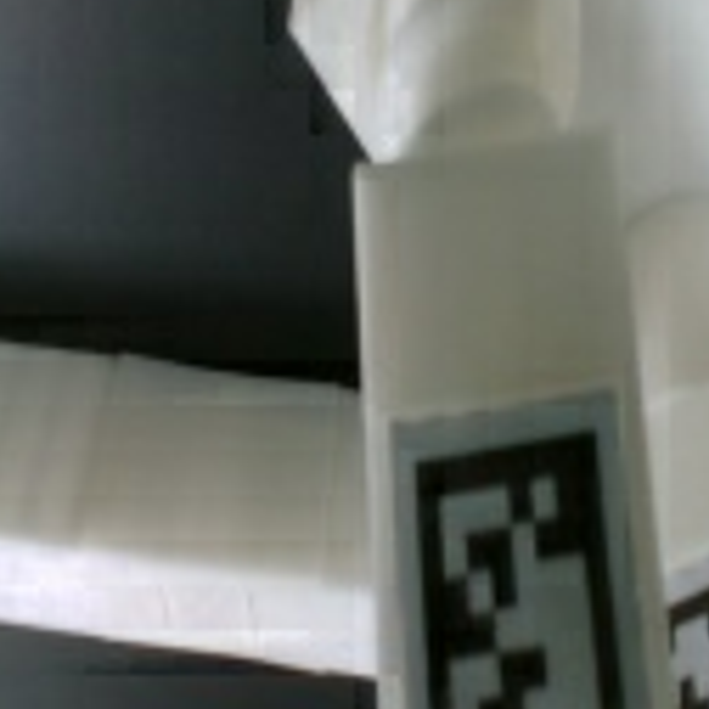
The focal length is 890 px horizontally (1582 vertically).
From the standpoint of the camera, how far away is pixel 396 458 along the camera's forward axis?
9.6 centimetres

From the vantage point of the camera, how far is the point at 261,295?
19.4 centimetres

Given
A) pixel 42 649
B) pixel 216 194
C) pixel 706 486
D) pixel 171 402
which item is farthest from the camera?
pixel 42 649

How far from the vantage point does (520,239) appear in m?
0.10

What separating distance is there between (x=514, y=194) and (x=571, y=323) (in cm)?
1.1

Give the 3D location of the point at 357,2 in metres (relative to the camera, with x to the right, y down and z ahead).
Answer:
(0.000, -0.026, 0.119)

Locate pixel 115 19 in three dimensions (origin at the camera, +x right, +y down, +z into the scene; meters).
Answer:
(-0.043, -0.034, 0.167)

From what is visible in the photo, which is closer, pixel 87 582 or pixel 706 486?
pixel 706 486

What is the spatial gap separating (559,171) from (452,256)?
0.044 ft

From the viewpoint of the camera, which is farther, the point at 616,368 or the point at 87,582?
the point at 87,582

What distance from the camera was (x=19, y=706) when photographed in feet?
0.97

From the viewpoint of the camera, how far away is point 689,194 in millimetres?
161

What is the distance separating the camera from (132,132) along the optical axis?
0.18 m

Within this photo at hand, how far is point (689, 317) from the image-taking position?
151 mm

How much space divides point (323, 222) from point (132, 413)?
5.3 cm

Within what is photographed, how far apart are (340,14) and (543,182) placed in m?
0.03

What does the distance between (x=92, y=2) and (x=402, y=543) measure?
0.10 metres

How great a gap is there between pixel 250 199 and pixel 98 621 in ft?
0.22

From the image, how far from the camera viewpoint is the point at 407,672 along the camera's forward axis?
0.09 metres

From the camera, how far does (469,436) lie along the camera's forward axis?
96mm

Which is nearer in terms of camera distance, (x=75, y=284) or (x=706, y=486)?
(x=706, y=486)

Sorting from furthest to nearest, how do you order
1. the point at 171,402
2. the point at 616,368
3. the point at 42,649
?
the point at 42,649, the point at 171,402, the point at 616,368

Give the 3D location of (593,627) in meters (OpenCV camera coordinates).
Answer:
(0.025, 0.016, 0.091)
